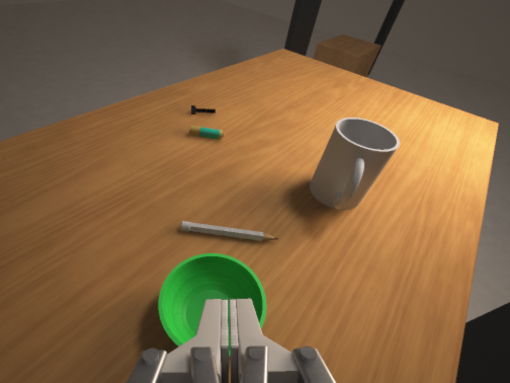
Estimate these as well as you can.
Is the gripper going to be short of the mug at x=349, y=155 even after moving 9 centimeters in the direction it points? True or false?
true
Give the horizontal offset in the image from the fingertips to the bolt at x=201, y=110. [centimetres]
4.2 left
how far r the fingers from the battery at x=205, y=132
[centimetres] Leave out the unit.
33.4
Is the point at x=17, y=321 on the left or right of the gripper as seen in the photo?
left
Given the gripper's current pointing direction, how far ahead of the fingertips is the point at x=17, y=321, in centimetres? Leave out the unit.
7.9
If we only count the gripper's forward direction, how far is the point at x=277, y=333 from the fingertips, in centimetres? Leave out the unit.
8.8
